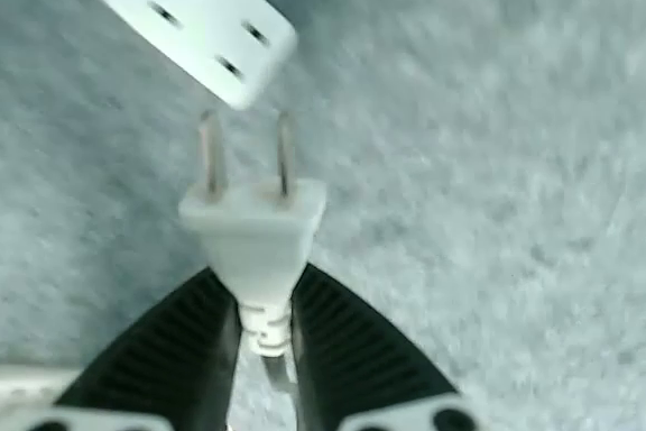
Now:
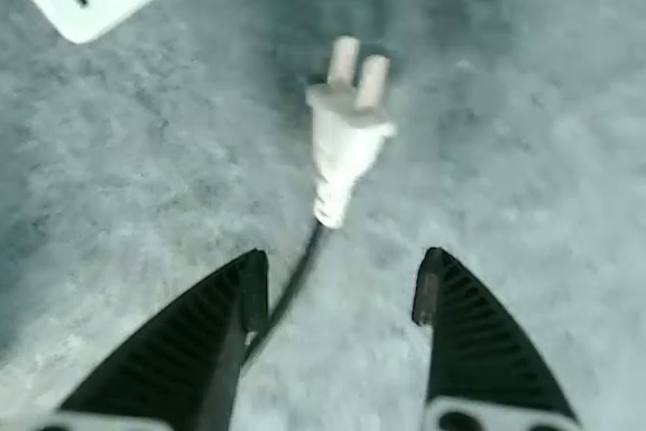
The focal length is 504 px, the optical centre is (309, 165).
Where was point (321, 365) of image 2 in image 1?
[480, 341]
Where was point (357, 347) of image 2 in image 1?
[509, 318]
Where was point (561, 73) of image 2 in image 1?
[634, 38]
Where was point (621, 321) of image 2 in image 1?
out of view
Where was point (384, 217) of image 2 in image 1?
[506, 199]
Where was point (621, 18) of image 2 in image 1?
out of view
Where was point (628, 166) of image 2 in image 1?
out of view
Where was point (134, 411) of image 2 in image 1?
on the gripper
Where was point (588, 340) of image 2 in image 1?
out of view
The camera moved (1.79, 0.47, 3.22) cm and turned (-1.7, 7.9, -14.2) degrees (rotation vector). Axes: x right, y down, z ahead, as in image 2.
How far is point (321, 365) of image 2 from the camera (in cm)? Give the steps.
Same point in image 1: (480, 341)
Lens distortion: small
With the camera's turn undone = (480, 341) rotated by (1.7, -7.9, 14.2) degrees = (361, 346)
Parallax in x = 361 - 321 = 40 px
Pixels from centre = 361 - 309 = 52 px
Depth = (focal length * move right - pixels from centre * move ahead) / parallax = (504 * 1.79 - 52 * 3.22) / 40 = (902.16 - 167.44) / 40 = 734.72 / 40 = 18.4 cm
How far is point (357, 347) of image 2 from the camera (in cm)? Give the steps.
Same point in image 1: (509, 318)
Lens distortion: small
With the camera's turn undone = (509, 318) rotated by (1.7, -7.9, 14.2) degrees = (392, 330)
Parallax in x = 392 - 357 = 35 px
Pixels from centre = 392 - 309 = 83 px
Depth = (focal length * move right - pixels from centre * move ahead) / parallax = (504 * 1.79 - 83 * 3.22) / 35 = (902.16 - 267.26) / 35 = 634.9 / 35 = 18.1 cm
